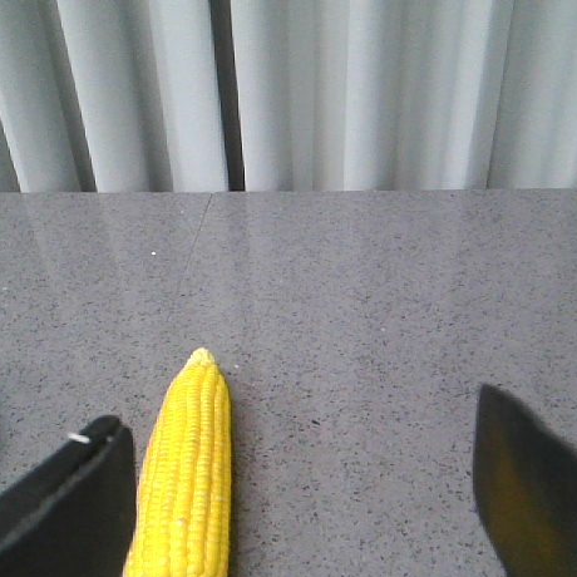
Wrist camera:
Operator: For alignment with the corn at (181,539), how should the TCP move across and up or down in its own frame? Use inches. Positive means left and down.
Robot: 2.2, 5.5
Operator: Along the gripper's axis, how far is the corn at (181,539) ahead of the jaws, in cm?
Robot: 13.0
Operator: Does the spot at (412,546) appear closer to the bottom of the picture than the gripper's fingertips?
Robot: yes
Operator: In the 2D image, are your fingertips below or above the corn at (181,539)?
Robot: above
